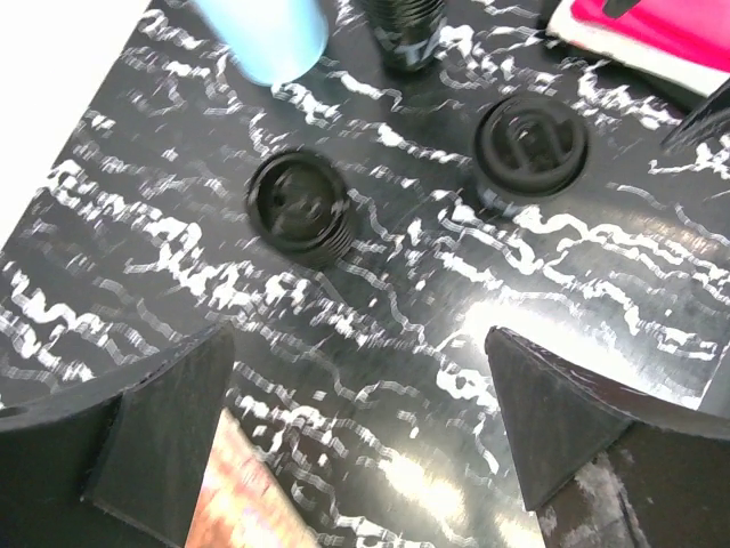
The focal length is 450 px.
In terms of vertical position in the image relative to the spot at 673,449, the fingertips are further up.
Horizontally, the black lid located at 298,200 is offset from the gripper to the left.
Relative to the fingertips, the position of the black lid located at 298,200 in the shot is higher.
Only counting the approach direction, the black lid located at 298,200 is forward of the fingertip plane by 222mm.
